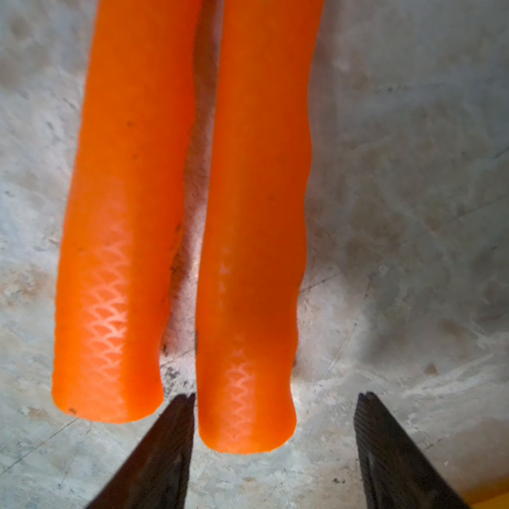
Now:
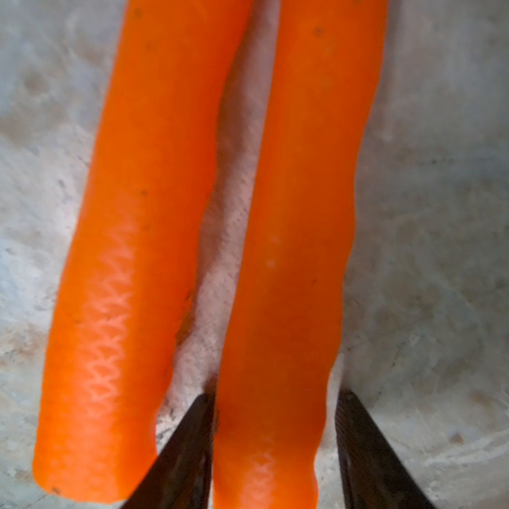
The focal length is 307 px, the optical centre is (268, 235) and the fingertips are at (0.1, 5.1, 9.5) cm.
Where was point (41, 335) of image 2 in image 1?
[42, 275]
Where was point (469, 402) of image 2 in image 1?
[440, 332]
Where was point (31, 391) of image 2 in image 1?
[37, 330]
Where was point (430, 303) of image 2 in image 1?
[396, 233]
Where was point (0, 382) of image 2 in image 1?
[8, 322]
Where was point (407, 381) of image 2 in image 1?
[380, 312]
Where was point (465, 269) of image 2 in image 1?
[427, 197]
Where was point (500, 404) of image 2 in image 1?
[470, 334]
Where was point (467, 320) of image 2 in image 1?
[432, 249]
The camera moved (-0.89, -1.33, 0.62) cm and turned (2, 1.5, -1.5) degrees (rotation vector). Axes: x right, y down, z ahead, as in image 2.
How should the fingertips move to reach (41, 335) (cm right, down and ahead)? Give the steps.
Same point in image 1: (42, 275)
Lens distortion: small
Without the rotation = (42, 275) rotated by (-2, -1.5, 1.5) degrees = (27, 281)
Parallax in y = 281 − 335 = -54 px
Pixels from centre = 281 − 235 = 46 px
Depth = (focal length × move down − pixels from centre × move ahead) ÷ parallax = (307 × (-1.33) − 46 × 0.62) ÷ (-54) = (-408.31 − 28.52) ÷ (-54) = -436.83 ÷ (-54) = 8.1 cm
Right of the camera = (x − centre x) × depth ÷ focal length = (41 − 268) × 8.1 ÷ 307 = -6.0 cm
Down from the camera = (y − centre y) × depth ÷ focal length = (335 − 235) × 8.1 ÷ 307 = 2.6 cm
From the fingertips = (right, down, depth) − fingertips = (-6.0, 2.6, 8.1) − (0.1, 5.1, 9.5) = (-6.1, -2.5, -1.4) cm
If I closed now, would that point be between the fingertips? no
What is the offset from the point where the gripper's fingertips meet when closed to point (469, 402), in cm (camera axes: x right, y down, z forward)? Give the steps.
Same point in image 1: (440, 332)
Lens distortion: small
Without the rotation = (440, 332) rotated by (-2, -1.5, 1.5) degrees = (429, 347)
Parallax in y = 347 − 402 = -55 px
Pixels from centre = 347 − 235 = 112 px
Depth = (focal length × move down − pixels from centre × move ahead) ÷ parallax = (307 × (-1.33) − 112 × 0.62) ÷ (-55) = (-408.31 − 69.44) ÷ (-55) = -477.75 ÷ (-55) = 8.7 cm
Right of the camera ≈ 5.7 cm
Down from the camera ≈ 4.4 cm
From the fingertips = (right, down, depth) − fingertips = (5.7, 4.4, 8.7) − (0.1, 5.1, 9.5) = (5.6, -0.7, -0.8) cm
If I closed now, would that point be between the fingertips? no
